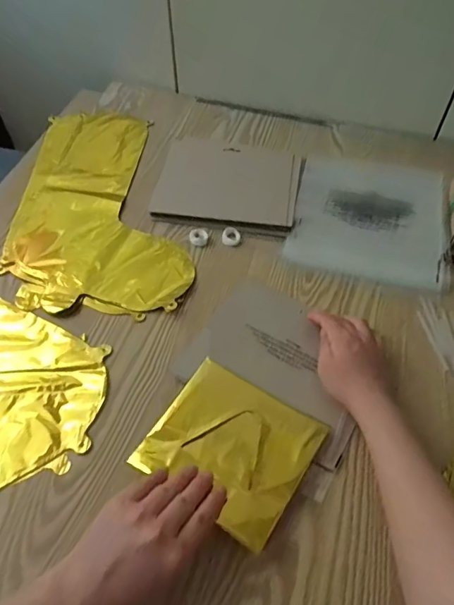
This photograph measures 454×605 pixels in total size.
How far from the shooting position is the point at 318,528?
1.281 feet

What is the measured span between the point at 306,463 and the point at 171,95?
689mm

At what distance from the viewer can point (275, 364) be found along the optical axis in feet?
1.58

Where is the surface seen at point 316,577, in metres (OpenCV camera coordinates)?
(0.075, 0.229, 0.369)

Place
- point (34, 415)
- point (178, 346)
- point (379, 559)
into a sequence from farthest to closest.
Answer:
point (178, 346), point (34, 415), point (379, 559)

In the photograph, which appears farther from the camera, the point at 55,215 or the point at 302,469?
the point at 55,215

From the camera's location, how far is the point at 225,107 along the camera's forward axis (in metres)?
0.79

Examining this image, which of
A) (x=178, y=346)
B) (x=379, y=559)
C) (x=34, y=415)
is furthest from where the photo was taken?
(x=178, y=346)

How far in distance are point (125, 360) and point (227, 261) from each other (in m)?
0.18

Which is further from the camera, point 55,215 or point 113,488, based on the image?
point 55,215

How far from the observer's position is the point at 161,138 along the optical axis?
73.5cm

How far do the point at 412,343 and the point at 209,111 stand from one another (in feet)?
1.74

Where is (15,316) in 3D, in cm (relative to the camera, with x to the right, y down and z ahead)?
(-25.0, 1.7, 52.4)

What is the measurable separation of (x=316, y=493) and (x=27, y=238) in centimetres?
47.4

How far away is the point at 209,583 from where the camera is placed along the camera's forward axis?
366 mm

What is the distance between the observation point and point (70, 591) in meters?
0.31

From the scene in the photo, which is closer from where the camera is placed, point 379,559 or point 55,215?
point 379,559

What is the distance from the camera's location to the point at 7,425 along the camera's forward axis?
44.3 cm

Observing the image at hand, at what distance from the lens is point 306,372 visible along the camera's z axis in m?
0.47

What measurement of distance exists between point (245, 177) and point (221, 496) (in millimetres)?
454

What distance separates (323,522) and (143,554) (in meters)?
0.17

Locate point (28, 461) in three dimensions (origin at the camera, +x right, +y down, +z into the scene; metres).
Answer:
(-0.191, 0.153, 0.425)

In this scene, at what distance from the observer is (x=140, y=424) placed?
448mm
